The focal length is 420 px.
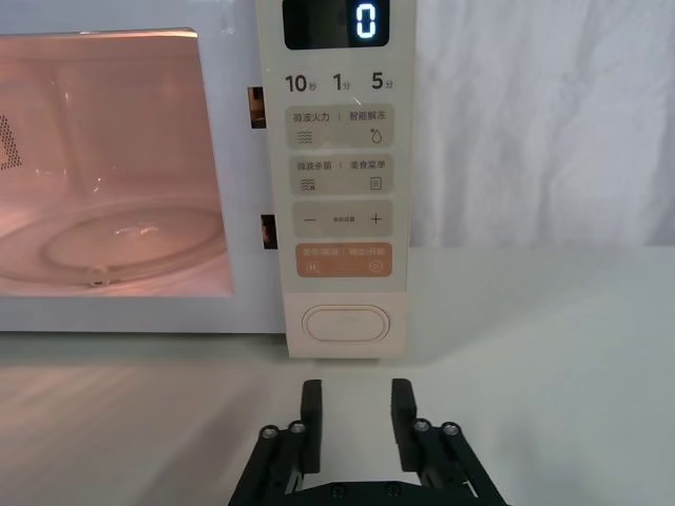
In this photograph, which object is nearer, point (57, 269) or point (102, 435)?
point (102, 435)

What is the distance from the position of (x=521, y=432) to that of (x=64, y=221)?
1.605 ft

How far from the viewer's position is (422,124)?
1.672 feet

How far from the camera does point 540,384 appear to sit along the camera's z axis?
27.7 centimetres

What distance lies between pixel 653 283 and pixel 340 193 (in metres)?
0.351

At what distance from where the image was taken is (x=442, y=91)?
1.618ft

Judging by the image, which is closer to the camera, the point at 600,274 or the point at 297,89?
the point at 297,89

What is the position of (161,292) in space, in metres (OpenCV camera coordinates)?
(-0.130, 0.027, 0.308)

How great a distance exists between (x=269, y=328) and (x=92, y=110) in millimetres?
401

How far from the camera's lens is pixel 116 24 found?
208 mm

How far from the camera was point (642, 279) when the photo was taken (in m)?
0.404

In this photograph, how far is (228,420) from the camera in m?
0.254

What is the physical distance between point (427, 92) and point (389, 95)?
0.313 metres

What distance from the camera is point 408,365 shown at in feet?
0.975

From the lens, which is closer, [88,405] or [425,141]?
[88,405]

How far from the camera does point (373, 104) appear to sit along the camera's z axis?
0.710 ft

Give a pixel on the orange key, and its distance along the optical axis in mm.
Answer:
(344, 260), 252 mm

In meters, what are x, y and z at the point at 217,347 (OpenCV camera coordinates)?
(-0.092, 0.071, 0.320)
